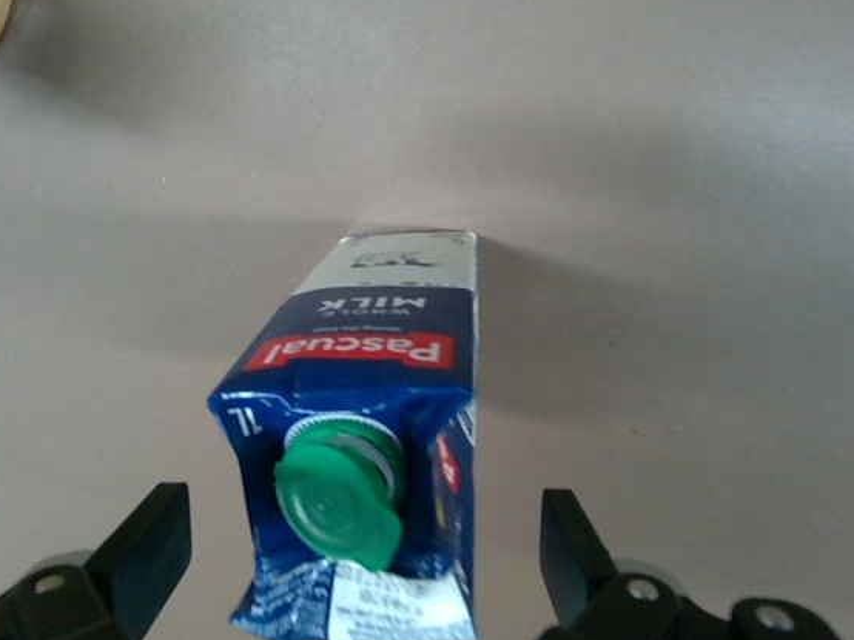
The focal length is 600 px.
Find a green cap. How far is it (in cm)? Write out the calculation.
Location: (339, 472)
Edge pixels: (336, 558), (341, 416)
Size in pixels = √((341 - 336)² + (558 - 416)²) = 142 px
Real size ≈ 3.3 cm
Depth = focal length × real size / size in pixels = 600 × 3.3 / 142 = 13.9 cm
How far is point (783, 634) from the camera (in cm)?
9.1
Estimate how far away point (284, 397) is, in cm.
14.8
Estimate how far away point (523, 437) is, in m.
0.357
